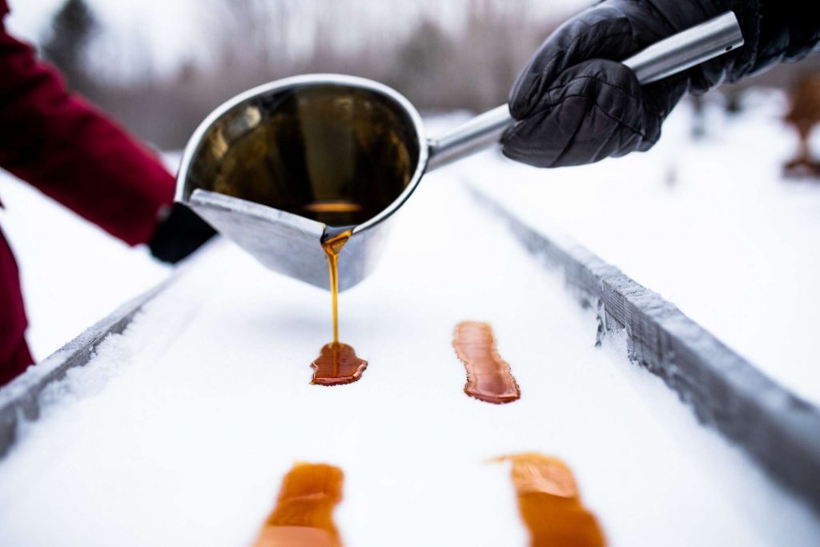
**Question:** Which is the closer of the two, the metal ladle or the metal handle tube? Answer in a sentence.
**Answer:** Between the metal ladle and the metal handle tube, the one that comes first in depth is the metal handle tube.

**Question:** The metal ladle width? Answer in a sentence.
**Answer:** The width of the metal ladle is 5.4 inches.

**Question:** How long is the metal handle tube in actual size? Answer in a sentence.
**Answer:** The estimated length of the metal handle tube is 8.2 inches.

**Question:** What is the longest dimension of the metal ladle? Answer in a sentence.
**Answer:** Based on the photo, the length of the metal ladle is estimated at 16.2 inches.

